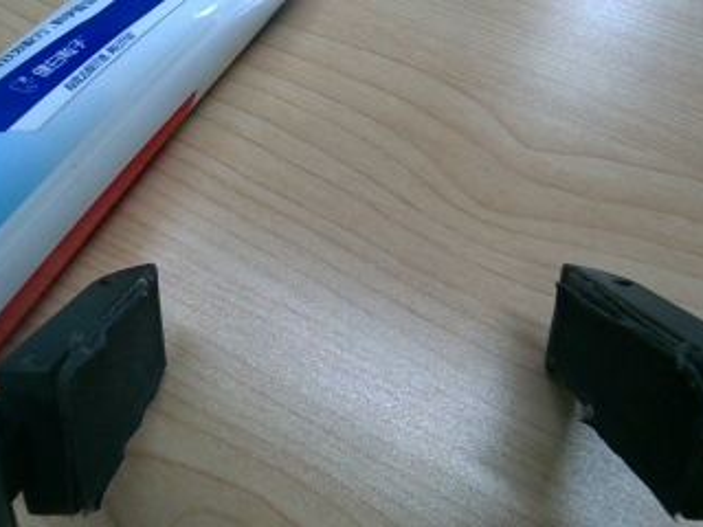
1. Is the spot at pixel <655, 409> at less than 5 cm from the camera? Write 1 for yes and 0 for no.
0
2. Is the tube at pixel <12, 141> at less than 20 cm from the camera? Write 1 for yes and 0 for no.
1
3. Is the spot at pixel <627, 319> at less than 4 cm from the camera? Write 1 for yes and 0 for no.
0
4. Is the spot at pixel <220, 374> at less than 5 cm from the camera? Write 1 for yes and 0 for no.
0
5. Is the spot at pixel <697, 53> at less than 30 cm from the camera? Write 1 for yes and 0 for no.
1
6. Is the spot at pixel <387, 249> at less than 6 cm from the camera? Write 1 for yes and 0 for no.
0
